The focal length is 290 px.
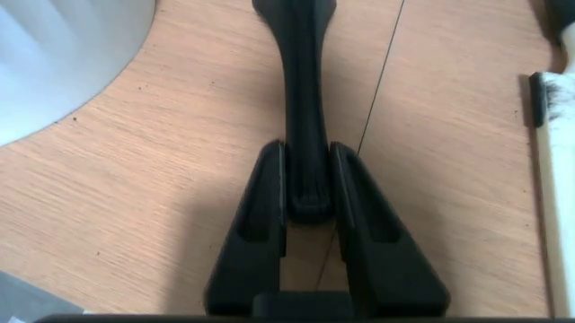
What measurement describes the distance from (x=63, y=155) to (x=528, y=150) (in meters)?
0.238

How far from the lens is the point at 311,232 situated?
13.5 cm

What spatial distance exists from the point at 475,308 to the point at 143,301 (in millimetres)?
146

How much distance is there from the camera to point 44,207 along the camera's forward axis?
0.139 meters

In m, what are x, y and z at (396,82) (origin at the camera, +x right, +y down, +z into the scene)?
(0.061, -0.043, 0.162)

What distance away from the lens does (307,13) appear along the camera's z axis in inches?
6.14

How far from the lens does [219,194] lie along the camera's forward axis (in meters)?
0.146

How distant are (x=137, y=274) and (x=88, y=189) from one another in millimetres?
49

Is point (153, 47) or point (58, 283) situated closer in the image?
point (58, 283)

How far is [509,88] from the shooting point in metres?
0.160

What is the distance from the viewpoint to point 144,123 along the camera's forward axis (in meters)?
0.159

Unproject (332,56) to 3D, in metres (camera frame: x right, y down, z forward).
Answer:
(0.027, -0.059, 0.169)

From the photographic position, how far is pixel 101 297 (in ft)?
0.417

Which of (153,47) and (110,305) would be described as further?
(153,47)

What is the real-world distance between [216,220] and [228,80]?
7.7 centimetres

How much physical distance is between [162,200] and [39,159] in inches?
2.64

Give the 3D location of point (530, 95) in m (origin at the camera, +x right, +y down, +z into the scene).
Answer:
(0.132, -0.035, 0.158)

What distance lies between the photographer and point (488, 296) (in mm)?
130

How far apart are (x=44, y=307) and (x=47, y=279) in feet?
0.037

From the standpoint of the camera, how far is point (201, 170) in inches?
5.94
